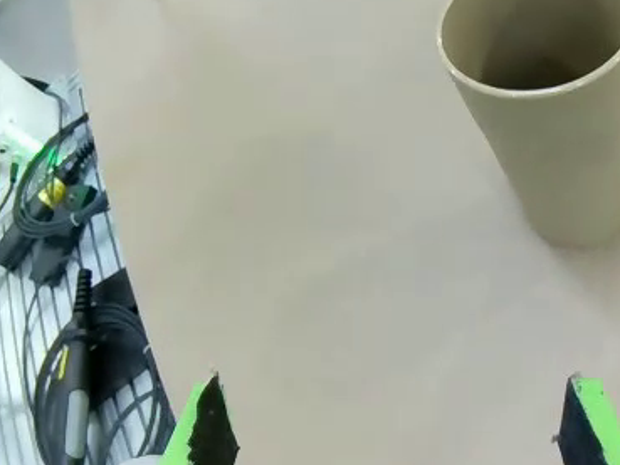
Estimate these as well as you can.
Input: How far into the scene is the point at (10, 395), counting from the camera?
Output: 72.5 centimetres
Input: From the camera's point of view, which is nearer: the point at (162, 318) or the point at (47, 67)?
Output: the point at (162, 318)
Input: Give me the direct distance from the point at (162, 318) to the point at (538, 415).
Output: 28.6 centimetres
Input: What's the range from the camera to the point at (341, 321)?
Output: 38.5 centimetres
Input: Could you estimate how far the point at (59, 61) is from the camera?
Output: 257.1 centimetres
